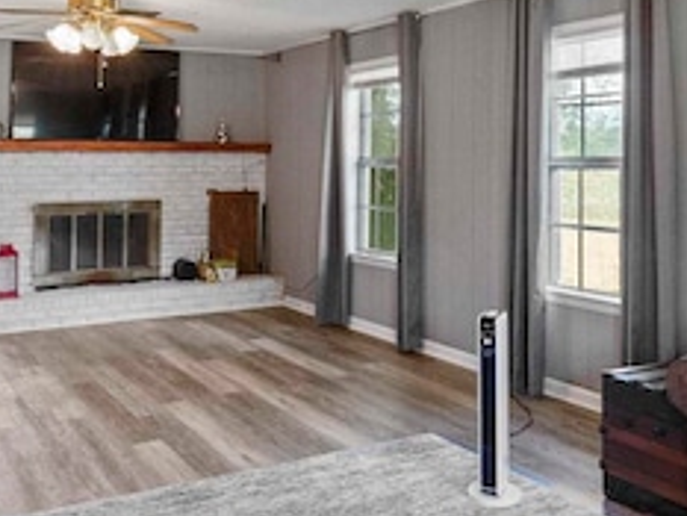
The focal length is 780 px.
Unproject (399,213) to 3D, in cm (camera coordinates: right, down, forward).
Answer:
(41, -34, 562)

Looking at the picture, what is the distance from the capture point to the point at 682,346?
3.88 meters

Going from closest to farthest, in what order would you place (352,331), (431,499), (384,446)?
(431,499), (384,446), (352,331)

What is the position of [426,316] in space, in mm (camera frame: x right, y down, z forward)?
(591, 388, 5666)

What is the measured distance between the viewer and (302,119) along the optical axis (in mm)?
7099

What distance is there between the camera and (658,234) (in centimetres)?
381

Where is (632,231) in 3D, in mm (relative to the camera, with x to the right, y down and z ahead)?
(1440, -151, 3902)

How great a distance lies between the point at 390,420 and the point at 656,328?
139cm

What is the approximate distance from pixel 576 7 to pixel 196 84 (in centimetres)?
411

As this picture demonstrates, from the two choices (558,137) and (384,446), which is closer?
(384,446)

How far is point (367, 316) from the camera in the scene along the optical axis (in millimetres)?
6374

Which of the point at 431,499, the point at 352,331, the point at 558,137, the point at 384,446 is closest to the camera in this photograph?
the point at 431,499

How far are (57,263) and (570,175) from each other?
14.4 feet

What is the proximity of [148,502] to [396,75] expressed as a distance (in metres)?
3.89

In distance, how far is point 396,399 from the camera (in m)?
4.49

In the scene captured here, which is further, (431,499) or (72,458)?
(72,458)

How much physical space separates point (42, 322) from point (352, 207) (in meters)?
2.63

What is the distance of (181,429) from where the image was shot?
3971 millimetres

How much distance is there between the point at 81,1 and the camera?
441cm

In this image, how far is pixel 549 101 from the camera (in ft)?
14.8

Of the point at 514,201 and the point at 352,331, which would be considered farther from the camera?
the point at 352,331

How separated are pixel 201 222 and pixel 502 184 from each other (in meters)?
3.38

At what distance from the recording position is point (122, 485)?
328cm
